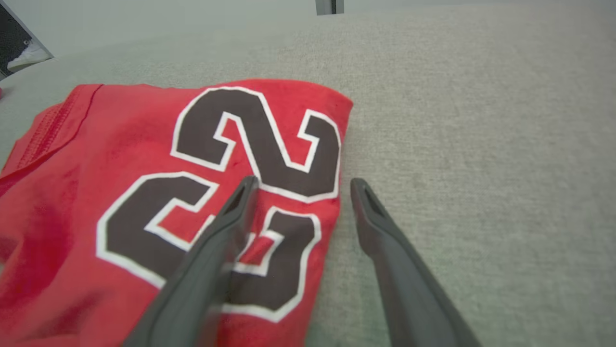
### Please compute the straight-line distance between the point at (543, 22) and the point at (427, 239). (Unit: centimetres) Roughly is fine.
about 26 cm

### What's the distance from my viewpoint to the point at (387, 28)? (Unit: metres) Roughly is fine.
about 0.23 m

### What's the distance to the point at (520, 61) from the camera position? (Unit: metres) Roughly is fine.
about 0.17 m

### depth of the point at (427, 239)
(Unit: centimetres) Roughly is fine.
about 10 cm

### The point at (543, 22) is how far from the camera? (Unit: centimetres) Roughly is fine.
about 21 cm

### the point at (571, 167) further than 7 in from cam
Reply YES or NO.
NO

